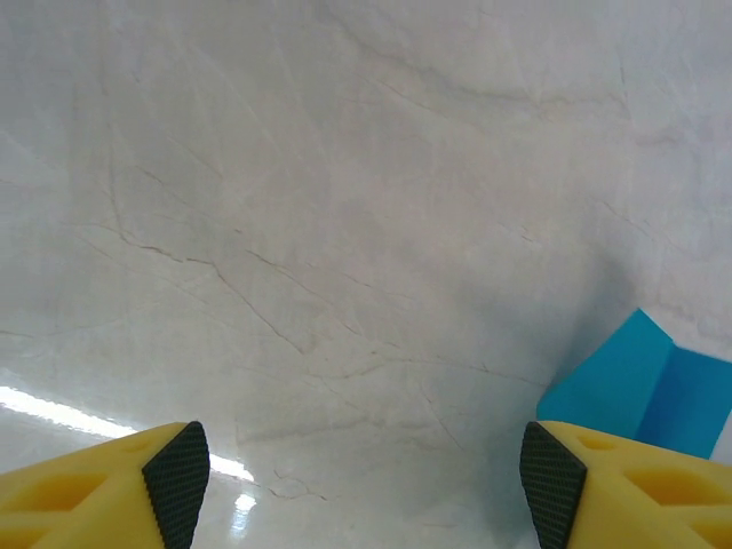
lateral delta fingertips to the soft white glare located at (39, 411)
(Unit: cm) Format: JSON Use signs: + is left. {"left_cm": 12.6}
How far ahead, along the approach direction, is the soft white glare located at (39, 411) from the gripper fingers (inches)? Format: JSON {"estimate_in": 2.6}
